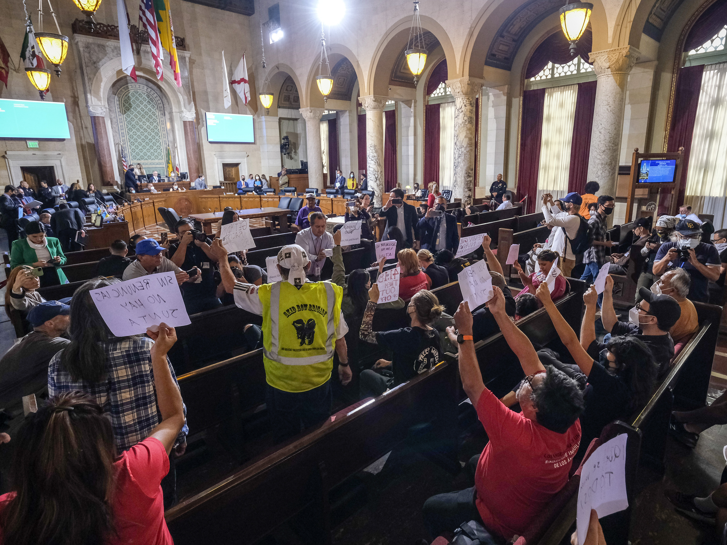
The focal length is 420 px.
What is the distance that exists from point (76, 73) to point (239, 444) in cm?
1663

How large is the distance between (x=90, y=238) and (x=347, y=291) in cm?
665

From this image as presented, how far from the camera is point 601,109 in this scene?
26.2ft

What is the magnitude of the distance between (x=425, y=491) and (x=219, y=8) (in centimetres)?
1981

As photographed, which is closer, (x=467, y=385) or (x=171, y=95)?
(x=467, y=385)

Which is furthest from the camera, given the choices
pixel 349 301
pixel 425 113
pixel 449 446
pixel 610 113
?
pixel 425 113

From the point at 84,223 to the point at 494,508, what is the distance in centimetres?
915

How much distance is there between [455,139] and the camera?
1068cm

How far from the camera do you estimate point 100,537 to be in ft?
3.71

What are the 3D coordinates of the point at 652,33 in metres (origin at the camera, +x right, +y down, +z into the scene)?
(6.16, -5.08, 8.98)

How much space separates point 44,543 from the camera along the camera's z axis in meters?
1.05

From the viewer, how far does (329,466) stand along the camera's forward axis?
2.31m

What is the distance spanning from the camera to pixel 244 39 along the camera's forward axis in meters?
18.0

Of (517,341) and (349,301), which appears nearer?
(517,341)

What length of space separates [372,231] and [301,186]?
12.9 meters

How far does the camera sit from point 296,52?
51.2ft

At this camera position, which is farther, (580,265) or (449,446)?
(580,265)

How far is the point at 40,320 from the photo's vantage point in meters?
2.32

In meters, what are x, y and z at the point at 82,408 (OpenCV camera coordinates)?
(-0.77, 0.37, 1.15)

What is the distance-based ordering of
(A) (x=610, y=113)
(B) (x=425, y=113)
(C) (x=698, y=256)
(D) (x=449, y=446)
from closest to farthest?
1. (D) (x=449, y=446)
2. (C) (x=698, y=256)
3. (A) (x=610, y=113)
4. (B) (x=425, y=113)

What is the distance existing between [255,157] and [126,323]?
60.6 ft

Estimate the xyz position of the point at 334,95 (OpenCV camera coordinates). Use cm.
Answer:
(-115, -714, 1693)

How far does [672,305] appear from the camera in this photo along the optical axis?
8.13 ft
